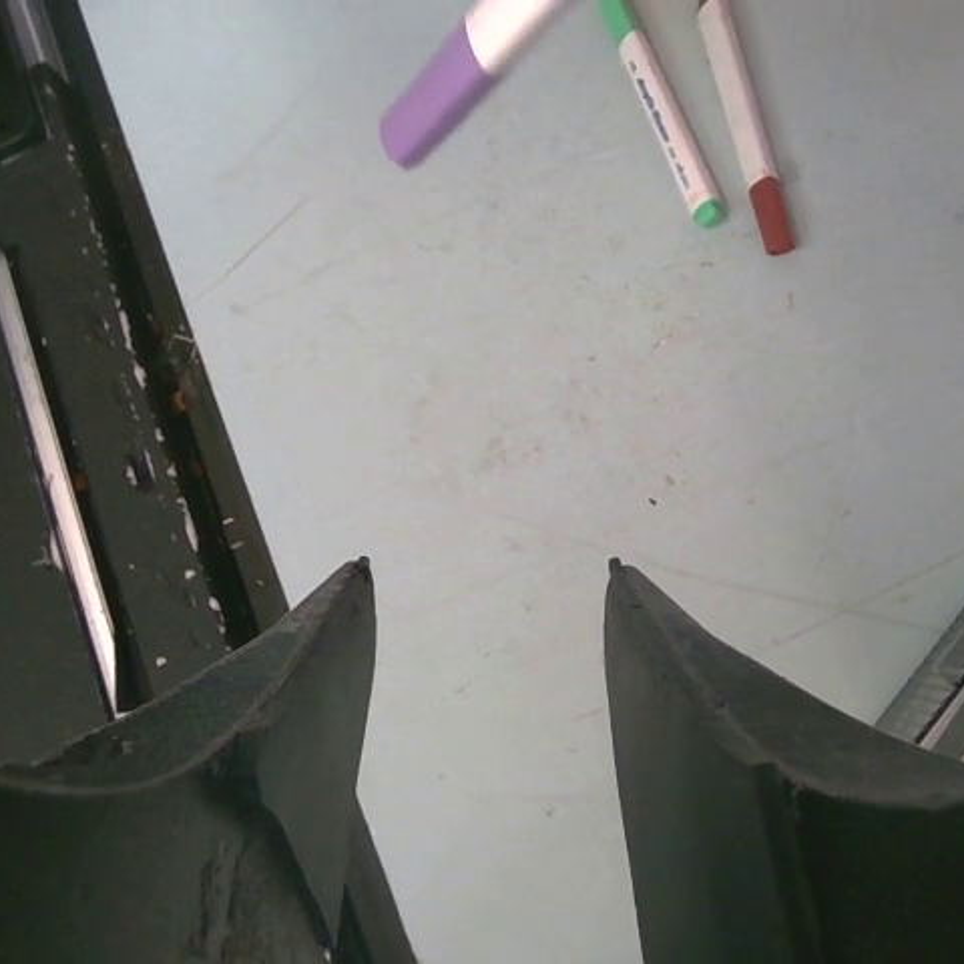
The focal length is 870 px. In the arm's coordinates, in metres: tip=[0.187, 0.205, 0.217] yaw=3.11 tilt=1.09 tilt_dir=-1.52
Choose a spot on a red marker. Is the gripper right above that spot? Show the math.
Red marker: at (746, 121)
Where the gripper would land: (572, 619)
Gap right in the image ≈ 0.078 m
Gap up in the image ≈ 0.205 m
Image right, in the arm's axes = (cos(yaw), sin(yaw)) = (cos(3.11), sin(3.11)) = (-1.000, 0.032)
Image up, in the arm's axes = (-sin(yaw), cos(yaw)) = (-0.032, -1.000)
Move = gap right × image right + gap up × image up = 0.078 × (-1.000, 0.032) + 0.205 × (-0.032, -1.000) = (-0.085, -0.203) m
Goal = tip + move = (0.187, 0.205) + (-0.085, -0.203) = (0.102, 0.002) m
Distance to move = √((-0.085)² + (-0.203)²) = 0.220 m
Lined up (within 0.02 m)? 0.220 ≥ 0.02, so no
